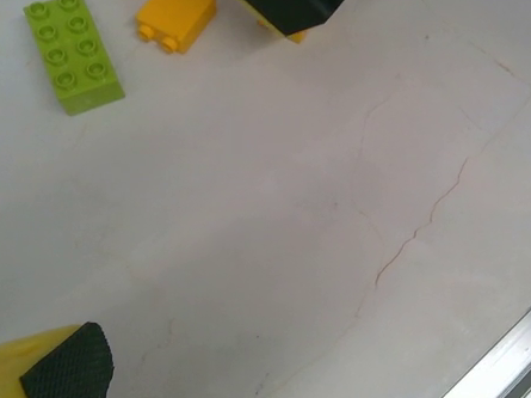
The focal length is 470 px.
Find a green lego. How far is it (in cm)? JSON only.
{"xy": [73, 51], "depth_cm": 25.1}
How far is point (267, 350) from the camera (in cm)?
22.9
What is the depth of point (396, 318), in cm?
24.4
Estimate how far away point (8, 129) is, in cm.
24.9
